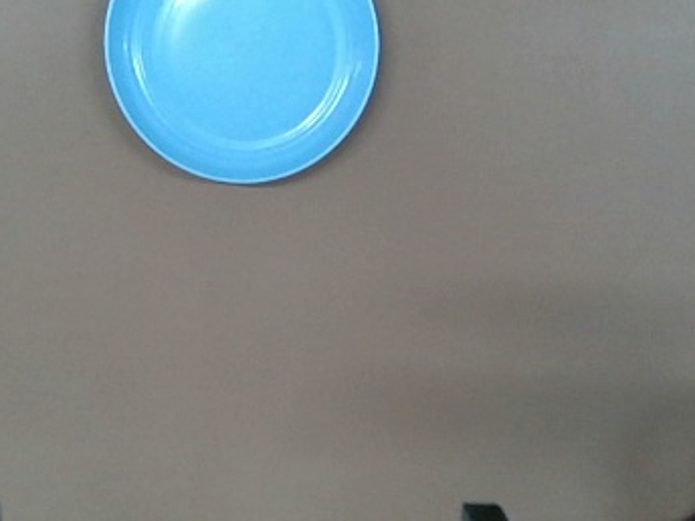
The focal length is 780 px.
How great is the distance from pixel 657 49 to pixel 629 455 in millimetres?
333

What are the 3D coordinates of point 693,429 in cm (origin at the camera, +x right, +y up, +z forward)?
(28.9, -14.1, 67.9)

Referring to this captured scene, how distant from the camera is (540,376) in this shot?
657 mm

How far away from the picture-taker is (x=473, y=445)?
66.6cm

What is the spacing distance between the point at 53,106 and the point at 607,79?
1.385ft

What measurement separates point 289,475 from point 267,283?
16.8 cm

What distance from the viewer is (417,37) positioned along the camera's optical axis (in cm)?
58.7

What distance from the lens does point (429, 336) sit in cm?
64.2

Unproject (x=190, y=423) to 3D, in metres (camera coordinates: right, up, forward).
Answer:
(-0.130, -0.134, 0.643)

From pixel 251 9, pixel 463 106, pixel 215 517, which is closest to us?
pixel 251 9

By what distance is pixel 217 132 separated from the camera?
582mm

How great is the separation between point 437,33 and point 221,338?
0.955 feet

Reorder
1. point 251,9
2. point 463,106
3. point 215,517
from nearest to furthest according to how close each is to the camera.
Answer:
point 251,9 < point 463,106 < point 215,517

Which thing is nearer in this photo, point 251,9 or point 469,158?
point 251,9

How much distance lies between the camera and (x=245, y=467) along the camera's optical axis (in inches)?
25.83

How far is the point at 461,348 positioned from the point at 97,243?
303mm

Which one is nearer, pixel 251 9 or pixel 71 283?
pixel 251 9

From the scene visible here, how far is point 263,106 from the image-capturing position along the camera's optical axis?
581 mm

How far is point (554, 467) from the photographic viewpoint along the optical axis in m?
0.677

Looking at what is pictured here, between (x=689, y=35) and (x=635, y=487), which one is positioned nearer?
(x=689, y=35)

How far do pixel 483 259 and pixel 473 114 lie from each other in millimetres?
115

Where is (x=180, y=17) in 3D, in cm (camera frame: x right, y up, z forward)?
(-12.2, 17.9, 56.1)

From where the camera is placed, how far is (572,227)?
63.0 cm
